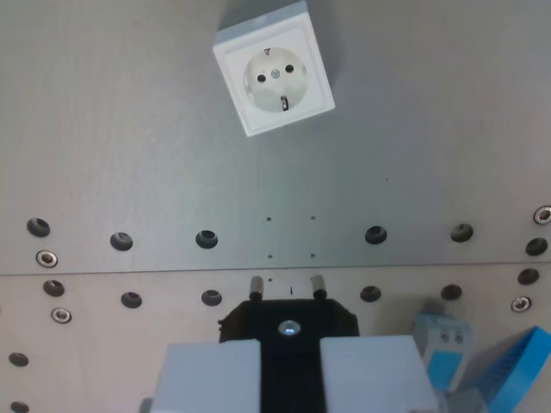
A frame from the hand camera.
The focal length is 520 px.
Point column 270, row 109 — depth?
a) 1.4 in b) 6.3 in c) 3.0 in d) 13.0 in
d) 13.0 in
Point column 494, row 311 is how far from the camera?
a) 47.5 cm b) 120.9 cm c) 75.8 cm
a) 47.5 cm
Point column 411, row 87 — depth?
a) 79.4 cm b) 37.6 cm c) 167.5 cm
b) 37.6 cm
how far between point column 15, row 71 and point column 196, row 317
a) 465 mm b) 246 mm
b) 246 mm
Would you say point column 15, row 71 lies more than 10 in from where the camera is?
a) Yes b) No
a) Yes
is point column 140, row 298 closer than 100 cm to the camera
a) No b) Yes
b) Yes
